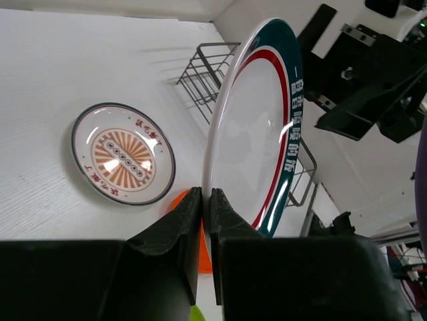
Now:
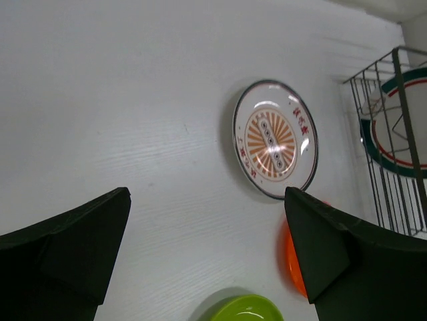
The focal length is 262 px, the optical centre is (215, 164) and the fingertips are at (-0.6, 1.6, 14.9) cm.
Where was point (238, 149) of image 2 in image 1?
[89, 177]
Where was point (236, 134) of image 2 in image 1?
[81, 164]
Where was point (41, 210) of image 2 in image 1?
out of view
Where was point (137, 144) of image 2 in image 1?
out of view
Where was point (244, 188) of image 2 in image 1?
[110, 208]
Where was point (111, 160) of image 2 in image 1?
out of view
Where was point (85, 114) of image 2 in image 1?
out of view
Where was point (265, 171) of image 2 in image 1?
[127, 185]
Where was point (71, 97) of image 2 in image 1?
out of view
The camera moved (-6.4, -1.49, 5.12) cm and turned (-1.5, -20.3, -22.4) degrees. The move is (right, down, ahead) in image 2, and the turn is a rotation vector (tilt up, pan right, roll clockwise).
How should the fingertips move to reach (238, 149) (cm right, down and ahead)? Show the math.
In image 1: (89, 177)
Lens distortion: small
With the camera's turn undone = (89, 177) rotated by (1.5, 20.3, 22.4) degrees = (193, 142)
Shift in x = 193 − 238 = -45 px
Pixels from centre = 193 − 215 = -22 px
Depth = (focal length × move right − pixels from centre × move ahead) ÷ shift = (262 × (-6.4) − (-22) × 5.12) ÷ (-45) = (-1676.8 − (-112.64)) ÷ (-45) = -1564.16 ÷ (-45) = 34.8 cm
Right of the camera = (x − centre x) × depth ÷ focal length = (238 − 215) × 34.8 ÷ 262 = 3.1 cm
Down from the camera = (y − centre y) × depth ÷ focal length = (149 − 164) × 34.8 ÷ 262 = -2.0 cm
From the fingertips = (right, down, depth) − fingertips = (3.1, -2.0, 34.8) − (-0.6, 1.6, 14.9) = (3.7, -3.6, 19.9) cm
Between the fingers? no
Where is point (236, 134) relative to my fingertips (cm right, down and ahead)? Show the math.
In image 1: (81, 164)
Lens distortion: small
With the camera's turn undone = (81, 164) rotated by (1.5, 20.3, 22.4) degrees = (192, 128)
Shift in x = 192 − 236 = -44 px
Pixels from centre = 192 − 215 = -23 px
Depth = (focal length × move right − pixels from centre × move ahead) ÷ shift = (262 × (-6.4) − (-23) × 5.12) ÷ (-44) = (-1676.8 − (-117.76)) ÷ (-44) = -1559.04 ÷ (-44) = 35.4 cm
Right of the camera = (x − centre x) × depth ÷ focal length = (236 − 215) × 35.4 ÷ 262 = 2.8 cm
Down from the camera = (y − centre y) × depth ÷ focal length = (134 − 164) × 35.4 ÷ 262 = -4.1 cm
From the fingertips = (right, down, depth) − fingertips = (2.8, -4.1, 35.4) − (-0.6, 1.6, 14.9) = (3.4, -5.7, 20.5) cm
Between the fingers? no
